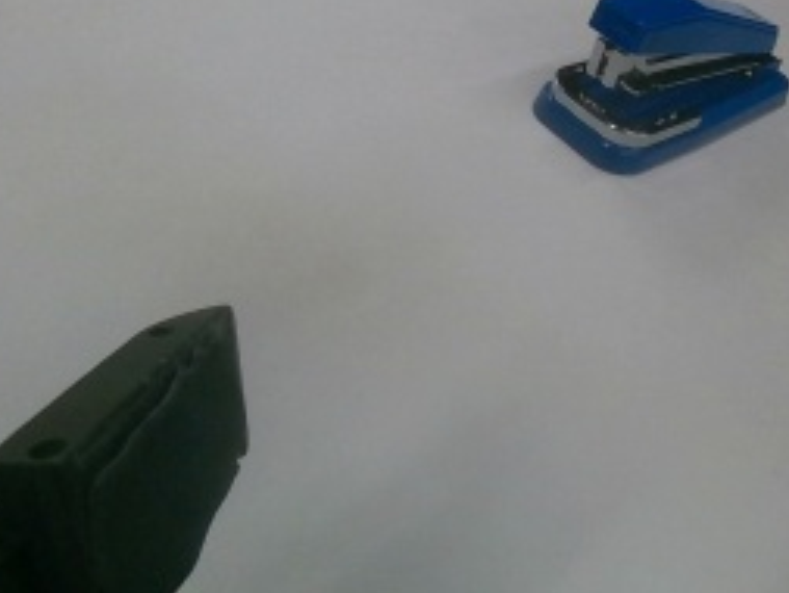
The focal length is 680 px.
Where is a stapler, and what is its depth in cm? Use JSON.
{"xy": [678, 79], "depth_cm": 27.8}
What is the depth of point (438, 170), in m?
0.253
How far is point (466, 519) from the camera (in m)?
0.166
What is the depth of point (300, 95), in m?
0.269
